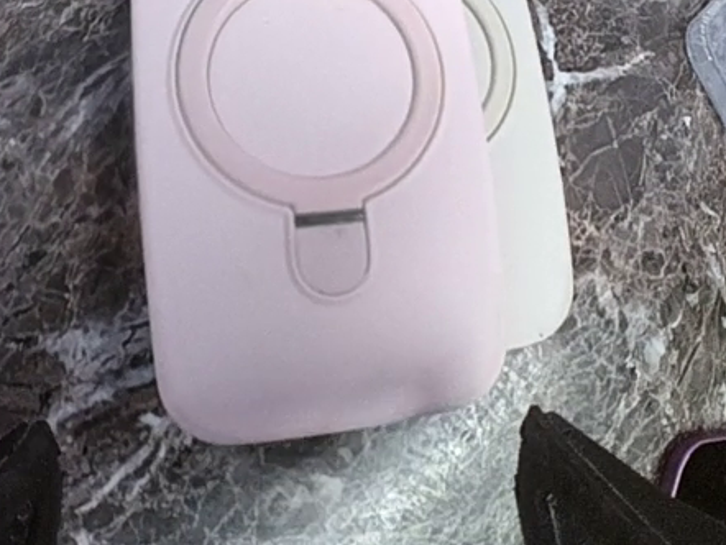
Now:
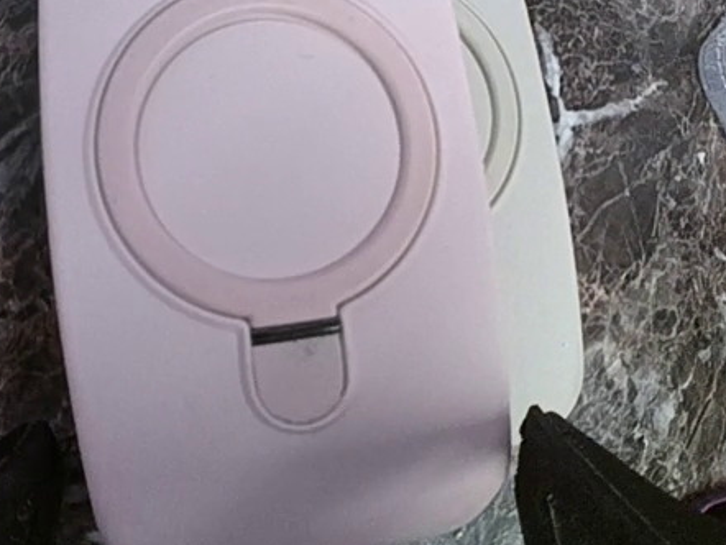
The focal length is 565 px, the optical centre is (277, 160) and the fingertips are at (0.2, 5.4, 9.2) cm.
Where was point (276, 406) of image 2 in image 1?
[312, 278]
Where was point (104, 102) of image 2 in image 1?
[183, 41]
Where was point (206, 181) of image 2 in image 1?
[262, 100]
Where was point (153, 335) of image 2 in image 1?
[216, 217]
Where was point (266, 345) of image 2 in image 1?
[306, 228]
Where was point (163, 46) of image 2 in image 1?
out of view
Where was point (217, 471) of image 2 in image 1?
[263, 333]
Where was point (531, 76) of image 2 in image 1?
[526, 39]
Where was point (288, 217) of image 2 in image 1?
[325, 129]
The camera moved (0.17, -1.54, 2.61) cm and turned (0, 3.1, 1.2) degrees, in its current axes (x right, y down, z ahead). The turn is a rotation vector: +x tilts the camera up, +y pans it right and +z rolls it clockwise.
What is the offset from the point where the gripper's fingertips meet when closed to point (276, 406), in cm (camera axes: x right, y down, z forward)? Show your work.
Match in image 1: (312, 278)
Lens distortion: too large to triangulate
Depth by eye ≈ 8.3 cm
Right of the camera ≈ 0.0 cm
Down from the camera ≈ 3.9 cm
From the fingertips = (right, down, depth) - fingertips = (0.0, 3.9, 8.3) - (0.2, 5.4, 9.2) = (-0.2, -1.5, -0.9) cm
Between the fingers? maybe
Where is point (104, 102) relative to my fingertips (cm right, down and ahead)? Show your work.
Match in image 1: (183, 41)
Lens distortion: small
Without the rotation = (183, 41) rotated by (0, -3.1, -1.2) degrees = (149, 42)
Parallax in y = 42 - 102 = -60 px
Pixels from centre = 42 - 160 = -118 px
Depth = (focal length × move down - pixels from centre × move ahead) / parallax = (565 × (-1.54) - (-118) × 2.61) / (-60) = (-870.1 - (-307.98)) / (-60) = -562.12 / (-60) = 9.4 cm
Right of the camera = (x - centre x) × depth / focal length = (104 - 277) × 9.4 / 565 = -2.9 cm
Down from the camera = (y - centre y) × depth / focal length = (102 - 160) × 9.4 / 565 = -1.0 cm
From the fingertips = (right, down, depth) - fingertips = (-2.9, -1.0, 9.4) - (0.2, 5.4, 9.2) = (-3.1, -6.4, 0.2) cm
Between the fingers? no
